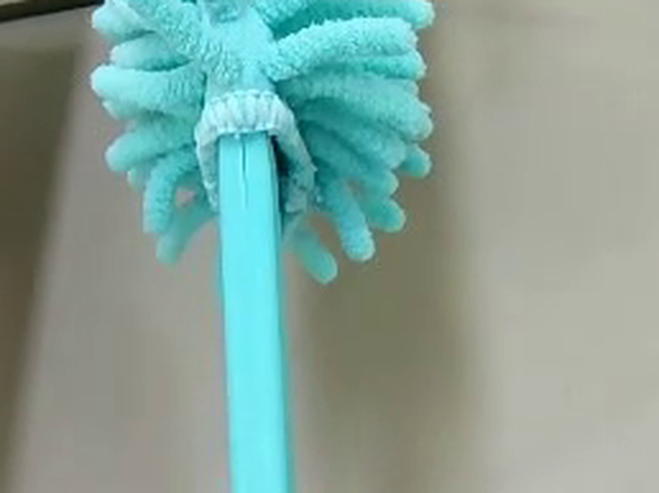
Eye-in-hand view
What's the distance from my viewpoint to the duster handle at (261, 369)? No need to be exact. From the viewpoint of this photo, the duster handle at (261, 369) is 14 cm away.
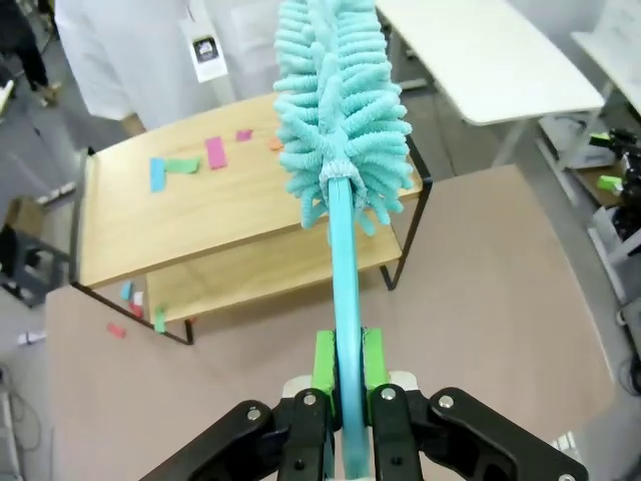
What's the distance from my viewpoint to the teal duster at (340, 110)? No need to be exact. From the viewpoint of this photo, the teal duster at (340, 110) is 15 cm away.
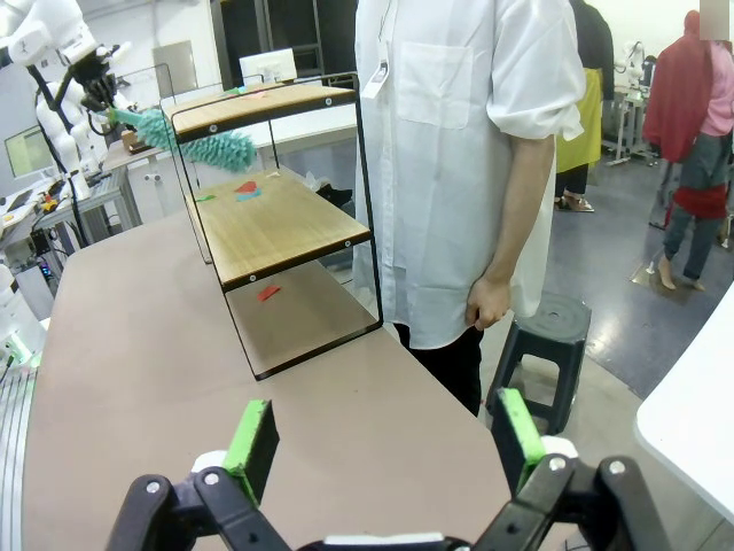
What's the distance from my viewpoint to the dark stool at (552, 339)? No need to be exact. From the viewpoint of this photo, the dark stool at (552, 339) is 117 cm away.
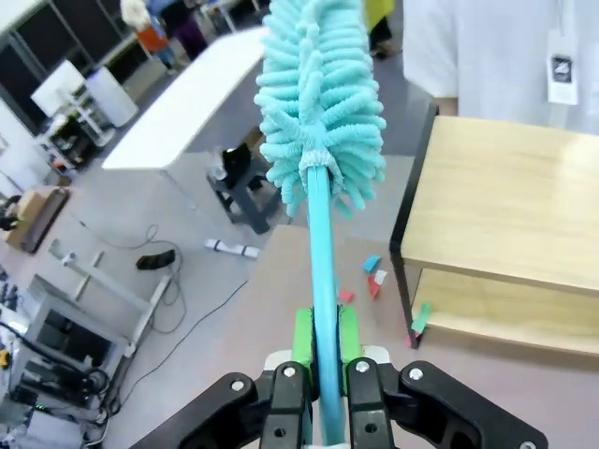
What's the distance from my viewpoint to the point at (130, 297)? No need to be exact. From the viewpoint of this photo, the point at (130, 297) is 185 cm away.
